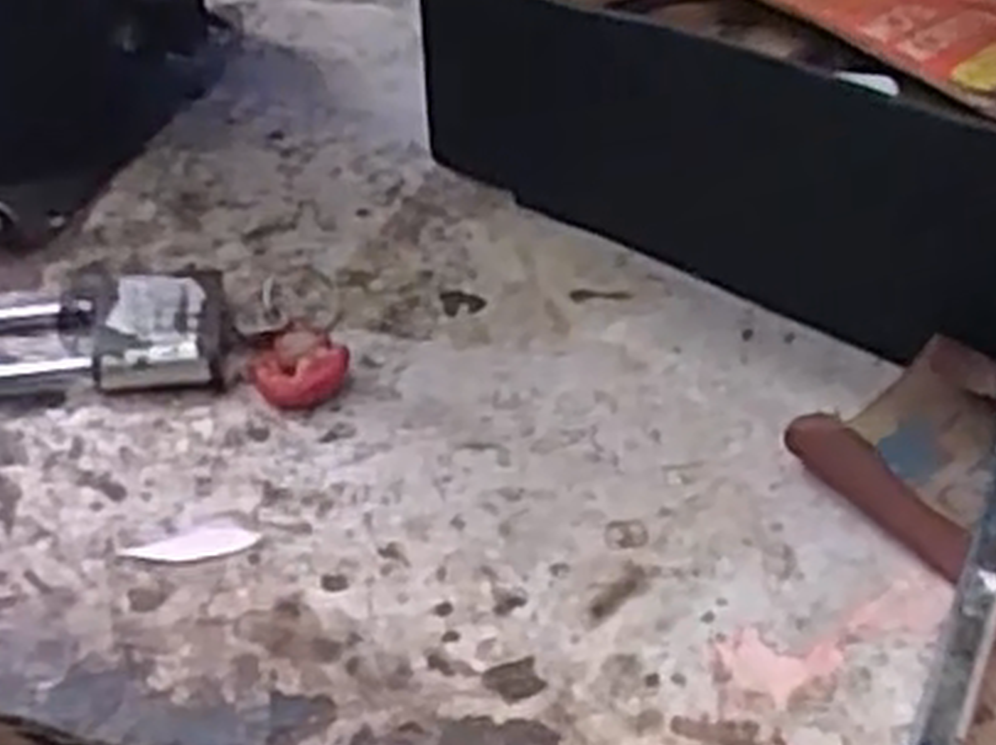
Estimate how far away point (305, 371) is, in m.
0.444
